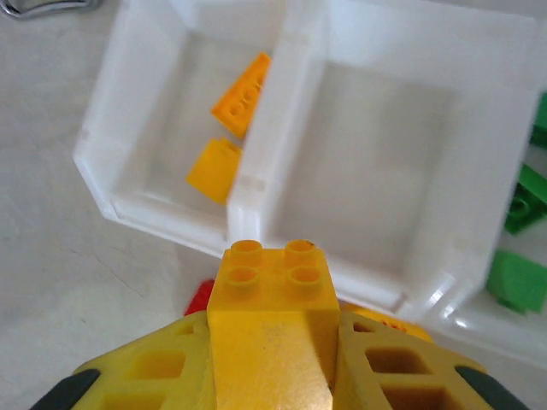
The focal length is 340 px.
which of the spot at (444, 50) and the spot at (355, 238) does the camera see from farther away -> The spot at (355, 238).
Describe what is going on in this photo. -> A yellow gripper holds a yellow toy brick near white open-topped bins on a pale surface. The left bin holds two orange-yellow bricks, the middle one looks empty, and green bricks sit at the right. A red piece and an orange piece are partly visible behind the gripper.
Determine the distance from the spot at (59, 18) to the containers at (261, 145). -> 10.8 in.
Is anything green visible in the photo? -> Yes, there are green bricks at the right edge.
Looking at this photo, would you say the spot at (59, 18) is nearer to the camera than the spot at (482, 168)? Reply YES or NO. -> NO.
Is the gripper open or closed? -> Closed around a brick
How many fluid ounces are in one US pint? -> 16 fluid ounces
Going by depth from the camera, is the spot at (297, 162) the nearer one relative to the containers at (261, 145)? Reply YES or NO. -> NO.
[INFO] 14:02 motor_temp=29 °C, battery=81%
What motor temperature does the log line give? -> The log line gives a motor temperature of 29 °C.
